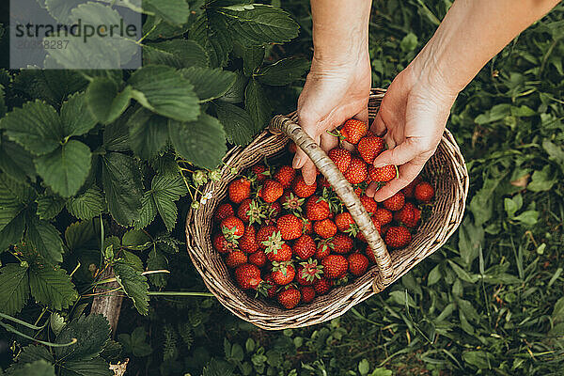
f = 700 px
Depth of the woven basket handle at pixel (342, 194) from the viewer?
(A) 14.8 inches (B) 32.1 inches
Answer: B
